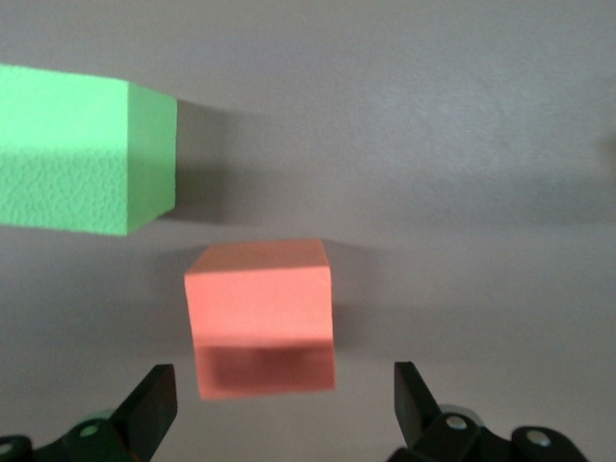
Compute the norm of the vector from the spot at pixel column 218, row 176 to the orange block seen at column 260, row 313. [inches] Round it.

3

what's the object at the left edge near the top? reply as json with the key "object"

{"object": "green block"}

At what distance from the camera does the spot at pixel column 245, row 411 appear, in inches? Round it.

9

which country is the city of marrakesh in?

marrakesh is in morocco.

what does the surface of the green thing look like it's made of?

foam or textured plastic

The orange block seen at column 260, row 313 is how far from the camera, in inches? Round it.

6

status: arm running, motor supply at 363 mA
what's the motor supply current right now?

363 mA

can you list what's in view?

there's a green block, an orange-pink block and two black gripper fingers on a grey surface.

